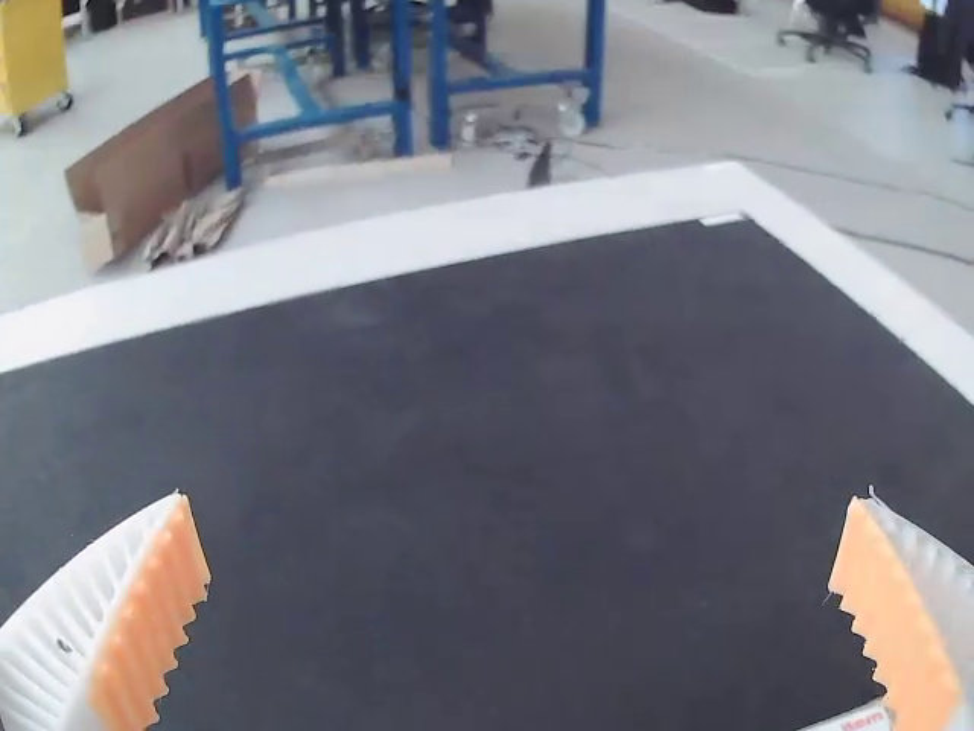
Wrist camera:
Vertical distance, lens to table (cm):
45.6
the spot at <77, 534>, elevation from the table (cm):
0.0
